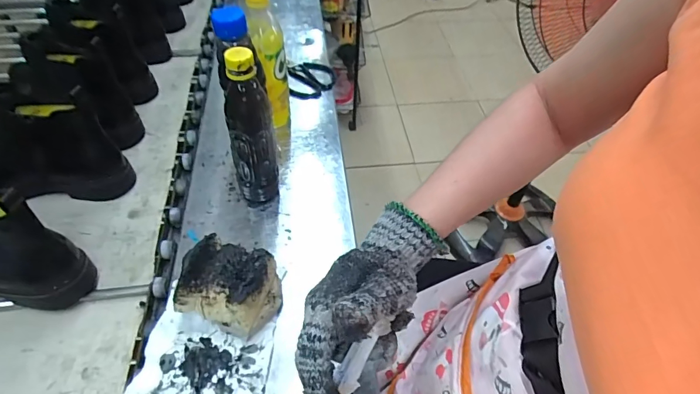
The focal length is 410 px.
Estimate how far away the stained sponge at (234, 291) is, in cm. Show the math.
Endpoints: (181, 270), (282, 302)
Actual size ~ 11.5 cm
Size in pixels = sqrt((282 - 181)**2 + (302 - 270)**2) = 106 px
Distance = focal length * actual size / size in pixels = 410 * 11.5 / 106 = 44.5 cm
